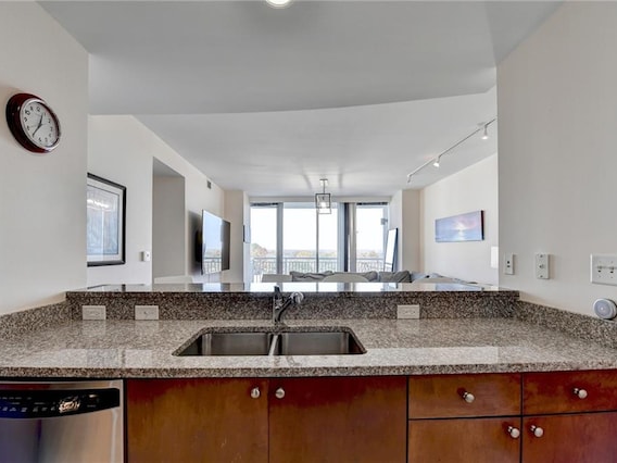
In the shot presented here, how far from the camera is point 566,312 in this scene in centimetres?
134

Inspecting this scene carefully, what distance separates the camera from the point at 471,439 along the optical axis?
3.52 feet

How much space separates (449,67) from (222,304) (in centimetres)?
175

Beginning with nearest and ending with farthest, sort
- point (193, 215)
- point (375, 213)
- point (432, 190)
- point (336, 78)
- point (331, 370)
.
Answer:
point (331, 370)
point (336, 78)
point (193, 215)
point (432, 190)
point (375, 213)

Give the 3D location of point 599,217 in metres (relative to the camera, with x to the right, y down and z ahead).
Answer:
(1.04, -0.05, 1.19)

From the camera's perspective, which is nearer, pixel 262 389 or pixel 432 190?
pixel 262 389

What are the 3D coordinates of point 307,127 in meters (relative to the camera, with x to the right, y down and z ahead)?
(0.00, -1.05, 3.47)

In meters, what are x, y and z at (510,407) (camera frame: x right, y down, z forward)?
(0.64, 0.56, 1.07)

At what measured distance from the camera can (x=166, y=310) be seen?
67.2 inches

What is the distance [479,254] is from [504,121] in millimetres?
3445

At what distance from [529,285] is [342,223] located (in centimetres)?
662

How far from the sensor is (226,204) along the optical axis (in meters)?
7.28

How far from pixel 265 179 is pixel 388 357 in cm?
521

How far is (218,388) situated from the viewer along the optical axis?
1.06 meters

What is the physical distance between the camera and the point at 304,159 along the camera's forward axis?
4668 millimetres

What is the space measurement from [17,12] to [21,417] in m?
1.50

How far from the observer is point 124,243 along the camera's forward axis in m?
3.05

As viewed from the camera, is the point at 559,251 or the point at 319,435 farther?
the point at 559,251

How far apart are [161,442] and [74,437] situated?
26 cm

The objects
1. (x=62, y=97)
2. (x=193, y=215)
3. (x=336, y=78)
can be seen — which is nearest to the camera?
(x=62, y=97)

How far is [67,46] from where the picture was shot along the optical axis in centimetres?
166

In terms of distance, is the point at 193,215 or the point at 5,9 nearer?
the point at 5,9

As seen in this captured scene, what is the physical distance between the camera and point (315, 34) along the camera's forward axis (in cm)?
161
